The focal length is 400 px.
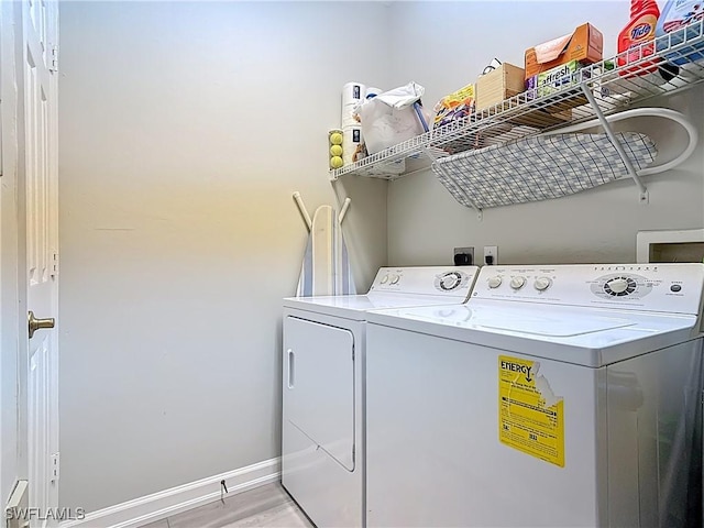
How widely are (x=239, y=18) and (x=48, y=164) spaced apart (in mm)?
1189

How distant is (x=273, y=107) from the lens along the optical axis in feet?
7.13

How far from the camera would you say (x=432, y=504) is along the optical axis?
1.12 metres

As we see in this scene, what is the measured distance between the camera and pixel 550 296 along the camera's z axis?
1450mm

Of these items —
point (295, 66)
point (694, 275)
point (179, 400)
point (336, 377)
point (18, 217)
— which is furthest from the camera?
point (295, 66)

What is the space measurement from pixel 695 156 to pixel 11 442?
1.81 meters

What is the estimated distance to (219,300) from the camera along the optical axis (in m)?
1.99

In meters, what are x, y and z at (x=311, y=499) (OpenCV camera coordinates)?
(-0.17, 1.03, 1.75)

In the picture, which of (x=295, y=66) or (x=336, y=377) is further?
(x=295, y=66)

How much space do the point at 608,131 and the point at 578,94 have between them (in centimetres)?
15

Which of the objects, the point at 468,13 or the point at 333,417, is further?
the point at 468,13

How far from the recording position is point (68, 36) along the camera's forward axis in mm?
1661

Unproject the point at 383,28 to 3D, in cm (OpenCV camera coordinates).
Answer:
(20, -152, 258)

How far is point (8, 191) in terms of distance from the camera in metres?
0.54

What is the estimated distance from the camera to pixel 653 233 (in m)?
1.34

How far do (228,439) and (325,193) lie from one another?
1408mm

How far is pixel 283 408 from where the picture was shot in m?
2.06

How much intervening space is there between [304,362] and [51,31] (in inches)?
65.5

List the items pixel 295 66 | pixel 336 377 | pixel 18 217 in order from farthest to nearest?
pixel 295 66 > pixel 336 377 > pixel 18 217

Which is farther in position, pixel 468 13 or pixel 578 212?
pixel 468 13

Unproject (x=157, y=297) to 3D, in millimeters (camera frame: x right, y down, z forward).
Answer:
(-894, 154, 1845)

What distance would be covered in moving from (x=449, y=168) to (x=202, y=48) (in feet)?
4.40

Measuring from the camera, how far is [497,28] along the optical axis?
191 centimetres
